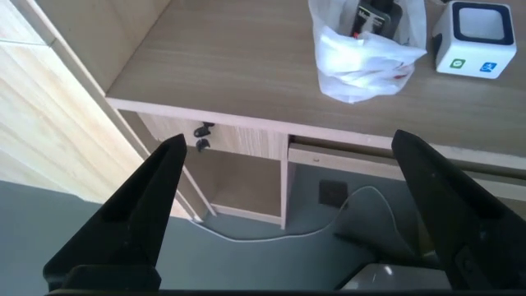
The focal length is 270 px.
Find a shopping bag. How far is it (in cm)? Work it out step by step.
Location: (361, 49)
Endpoints: (316, 51), (425, 51)
Size in the image = 425 - 316 = 109 px
Physical size ~ 15.3 cm
Distance = focal length * physical size / size in the image = 270 * 15.3 / 109 = 37.9 cm
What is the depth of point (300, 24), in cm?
53.4
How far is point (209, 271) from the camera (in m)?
0.953
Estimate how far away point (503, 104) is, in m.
0.414
